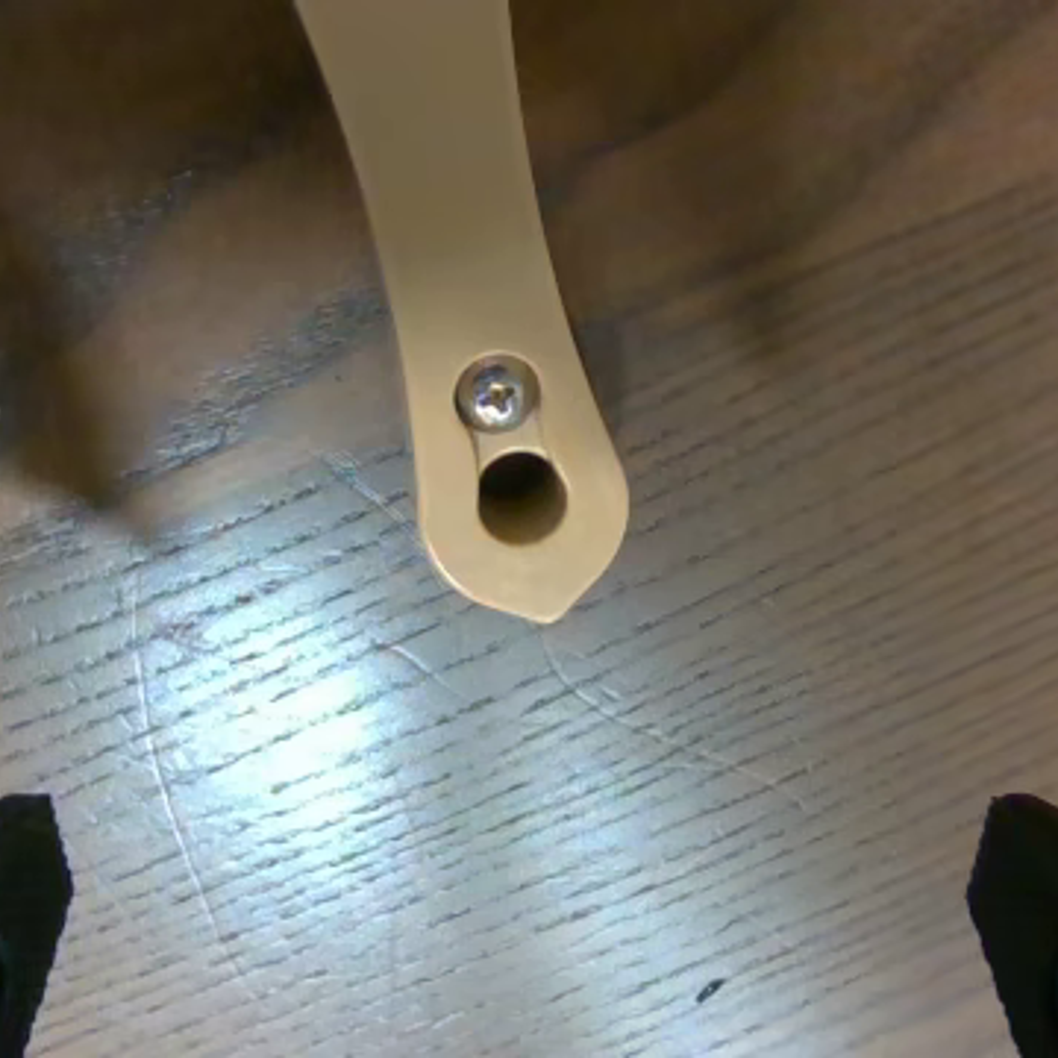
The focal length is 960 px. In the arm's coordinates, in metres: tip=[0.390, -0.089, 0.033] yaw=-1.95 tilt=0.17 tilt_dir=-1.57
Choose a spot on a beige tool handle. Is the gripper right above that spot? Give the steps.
Beige tool handle: at (524, 504)
Spot straight below the gripper: (463, 661)
Gap right in the picture ≈ 0.006 m
Gap up in the picture ≈ 0.028 m
Picture right, in the arm's axes = (cos(yaw), sin(yaw)) = (cos(-1.95), sin(-1.95)) = (-0.370, -0.929)
Picture up, in the arm's axes = (-sin(yaw), cos(yaw)) = (0.929, -0.370)
Move = gap right * picture right + gap up * picture up = 0.006 * (-0.370, -0.929) + 0.028 * (0.929, -0.370) = (0.024, -0.016) m
Target = tip + move = (0.390, -0.089) + (0.024, -0.016) = (0.414, -0.105) m
Length of the move = sqrt(0.024^2 + (-0.016)^2) = 0.029 m
Lined up (within 0.02 m)? 0.029 >= 0.02, so no
